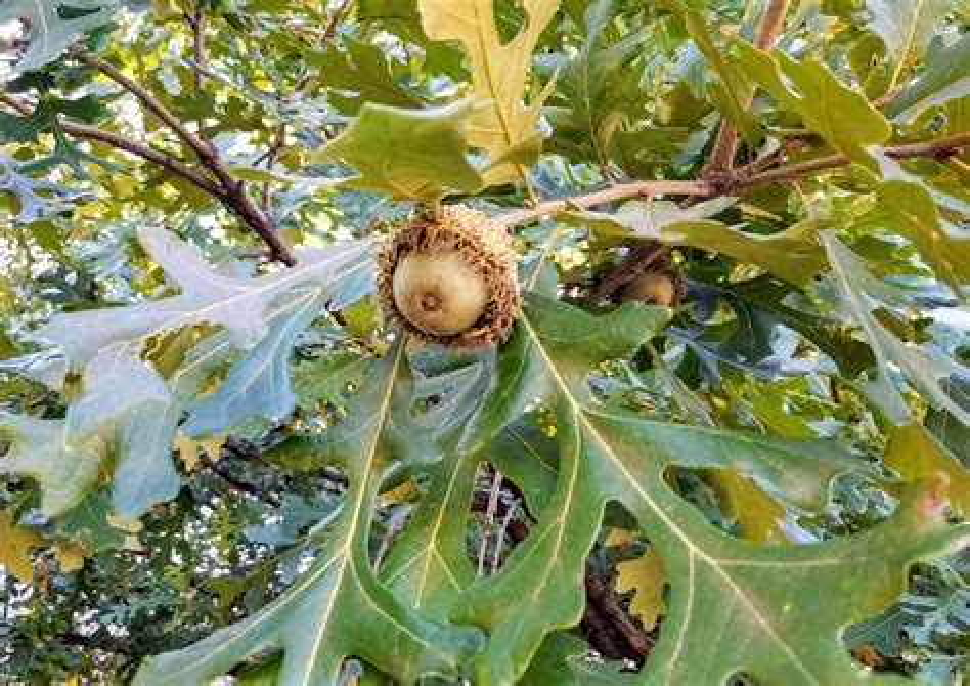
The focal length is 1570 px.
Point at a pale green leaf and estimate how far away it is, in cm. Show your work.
Position in the image: (715, 234)
Opposite edges: (571, 213), (823, 256)
Size in the image = √((823 - 571)² + (256 - 213)²) = 256 px
Physical size ≈ 7.4 cm
Distance from the camera = focal length · physical size / size in the image = 1570 · 7.4 / 256 = 45.4 cm
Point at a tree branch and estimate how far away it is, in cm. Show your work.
Position in the image: (205, 156)
Opposite edges: (80, 46), (295, 263)
Size in the image = √((295 - 80)² + (263 - 46)²) = 305 px
Physical size ≈ 15.1 cm
Distance from the camera = focal length · physical size / size in the image = 1570 · 15.1 / 305 = 77.7 cm
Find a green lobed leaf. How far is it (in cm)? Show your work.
Position in the image: (410, 150)
Opposite edges: (318, 150), (465, 154)
Size in the image = √((465 - 318)² + (154 - 150)²) = 147 px
Physical size ≈ 3.8 cm
Distance from the camera = focal length · physical size / size in the image = 1570 · 3.8 / 147 = 40.6 cm
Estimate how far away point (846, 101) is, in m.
0.431
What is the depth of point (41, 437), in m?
0.470
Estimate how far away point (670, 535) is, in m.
0.431
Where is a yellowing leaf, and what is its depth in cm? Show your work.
Position in the image: (641, 580)
Opposite edges: (621, 529), (655, 625)
Size in the image = √((655 - 621)² + (625 - 529)²) = 102 px
Physical size ≈ 4.2 cm
Distance from the camera = focal length · physical size / size in the image = 1570 · 4.2 / 102 = 64.6 cm
